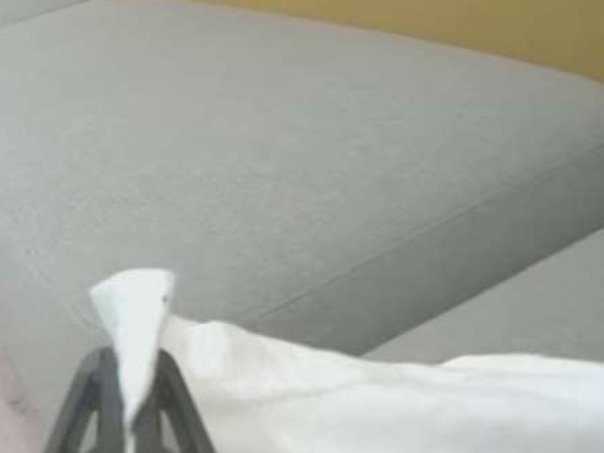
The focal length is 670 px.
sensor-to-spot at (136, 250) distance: 0.503m
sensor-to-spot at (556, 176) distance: 0.592m
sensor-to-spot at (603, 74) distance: 0.757m
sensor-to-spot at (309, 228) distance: 0.513m
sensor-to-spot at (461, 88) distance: 0.681m
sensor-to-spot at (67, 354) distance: 0.471m
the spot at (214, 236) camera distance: 0.504m
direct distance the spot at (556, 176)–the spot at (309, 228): 0.206m
